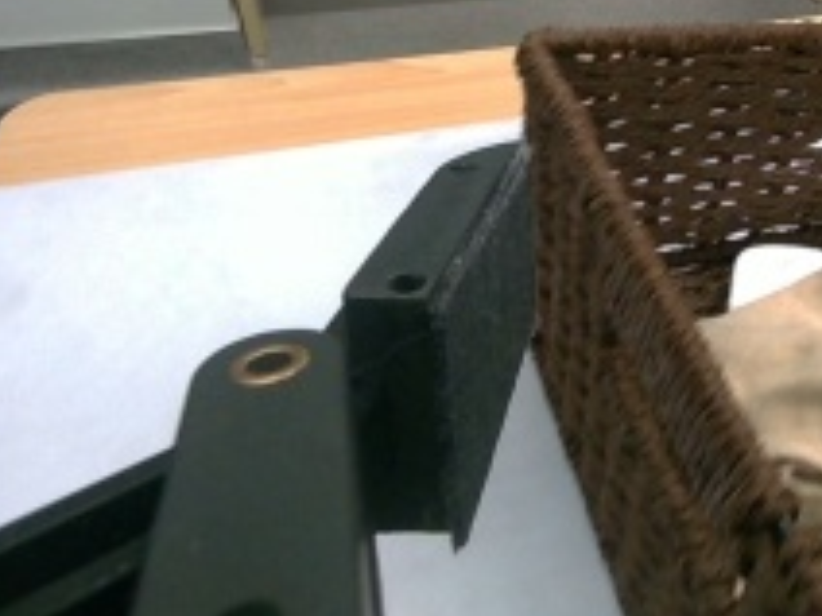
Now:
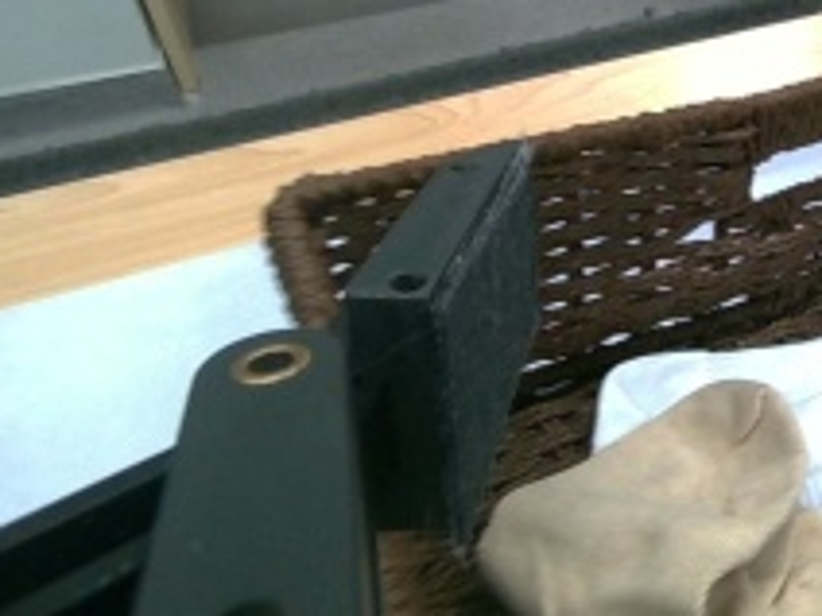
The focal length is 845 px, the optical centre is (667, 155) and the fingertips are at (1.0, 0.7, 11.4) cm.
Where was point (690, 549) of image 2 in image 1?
out of view
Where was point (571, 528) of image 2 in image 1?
[732, 345]
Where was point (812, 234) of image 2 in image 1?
out of view
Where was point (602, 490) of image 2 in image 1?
[750, 327]
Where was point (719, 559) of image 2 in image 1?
out of view
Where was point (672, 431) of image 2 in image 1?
[798, 301]
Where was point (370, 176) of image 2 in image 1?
[595, 35]
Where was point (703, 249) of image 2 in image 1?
out of view
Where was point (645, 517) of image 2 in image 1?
[798, 336]
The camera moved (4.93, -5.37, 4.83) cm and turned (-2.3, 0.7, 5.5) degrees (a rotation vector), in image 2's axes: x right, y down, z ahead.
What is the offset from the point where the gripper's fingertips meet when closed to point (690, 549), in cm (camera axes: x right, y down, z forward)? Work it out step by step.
In image 1: out of view, so can't triangulate
Estimated depth ≈ 20.9 cm
Right of the camera = (x - centre x) · depth / focal length = (690 - 667) · 20.9 / 845 = 0.6 cm
Down from the camera = (y - centre y) · depth / focal length = (549 - 155) · 20.9 / 845 = 9.7 cm
Offset = (right, down, depth) - fingertips = (0.6, 9.7, 20.9) - (1.0, 0.7, 11.4) = (-0.4, 9.0, 9.5) cm
Would the fingertips close on that exact spot? no
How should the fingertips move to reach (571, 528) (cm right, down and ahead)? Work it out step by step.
In image 1: (732, 345)
Lens distortion: small
Corrected for the turn = (732, 345) rotated by (2.3, -0.7, -5.5) degrees = (737, 303)
Shift in y = 303 - 528 = -225 px
Pixels from centre = 303 - 155 = 148 px
Depth = (focal length · move down - pixels from centre · move ahead) / shift = (845 · (-5.37) - 148 · 4.83) / (-225) = (-4537.65 - 714.84) / (-225) = -5252.49 / (-225) = 23.3 cm
Right of the camera = (x - centre x) · depth / focal length = (571 - 667) · 23.3 / 845 = -2.6 cm
Down from the camera = (y - centre y) · depth / focal length = (528 - 155) · 23.3 / 845 = 10.3 cm
Offset = (right, down, depth) - fingertips = (-2.6, 10.3, 23.3) - (1.0, 0.7, 11.4) = (-3.6, 9.6, 11.9) cm
Would the fingertips close on that exact spot? no
